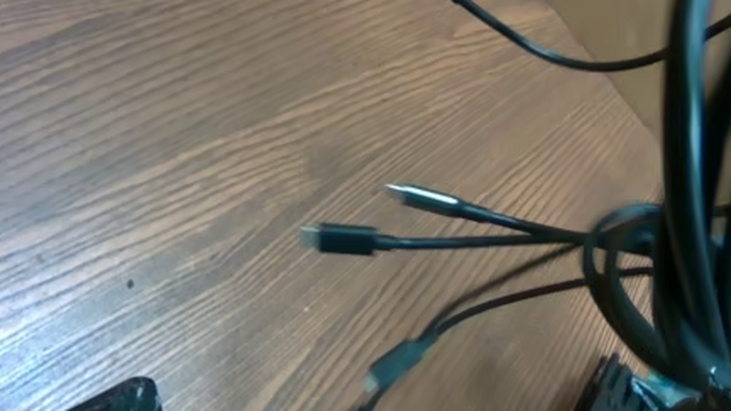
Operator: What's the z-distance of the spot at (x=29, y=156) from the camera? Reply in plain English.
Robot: The estimated depth of the spot at (x=29, y=156) from the camera is 36.2 cm.
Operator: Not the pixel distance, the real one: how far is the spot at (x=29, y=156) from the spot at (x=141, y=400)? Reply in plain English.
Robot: Measured point to point, the spot at (x=29, y=156) and the spot at (x=141, y=400) are 32.2 cm apart.
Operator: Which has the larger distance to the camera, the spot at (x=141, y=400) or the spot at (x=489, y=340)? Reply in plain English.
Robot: Measured from the camera, the farther of the spot at (x=141, y=400) and the spot at (x=489, y=340) is the spot at (x=489, y=340).
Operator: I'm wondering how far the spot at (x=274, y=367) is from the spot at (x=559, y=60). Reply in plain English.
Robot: In the real scene, the spot at (x=559, y=60) and the spot at (x=274, y=367) are separated by 57.5 cm, point to point.
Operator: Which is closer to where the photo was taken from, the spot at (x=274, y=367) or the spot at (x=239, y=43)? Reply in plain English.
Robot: Of the spot at (x=239, y=43) and the spot at (x=274, y=367), the one nearer the lens is the spot at (x=274, y=367).
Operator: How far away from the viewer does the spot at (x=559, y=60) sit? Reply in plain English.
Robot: From where the picture was taken, the spot at (x=559, y=60) is about 73.2 cm away.
